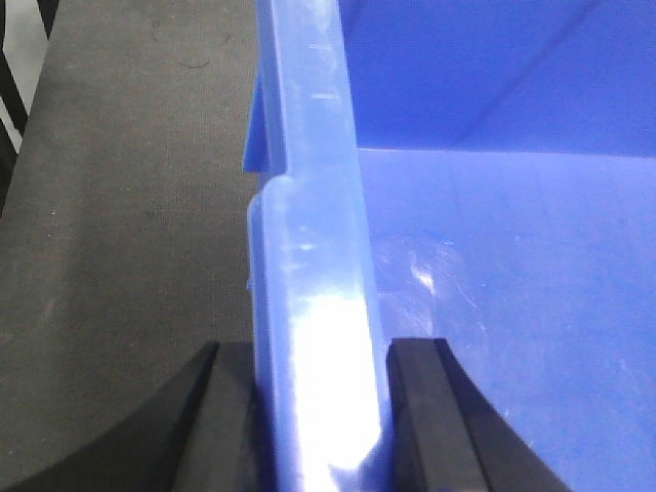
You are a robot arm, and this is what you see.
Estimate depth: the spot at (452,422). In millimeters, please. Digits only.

77

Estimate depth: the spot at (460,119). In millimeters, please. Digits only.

296

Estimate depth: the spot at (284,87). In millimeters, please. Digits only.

112

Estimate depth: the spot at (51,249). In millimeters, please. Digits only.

481

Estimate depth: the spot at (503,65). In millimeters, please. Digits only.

251

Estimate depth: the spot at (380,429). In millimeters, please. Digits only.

82

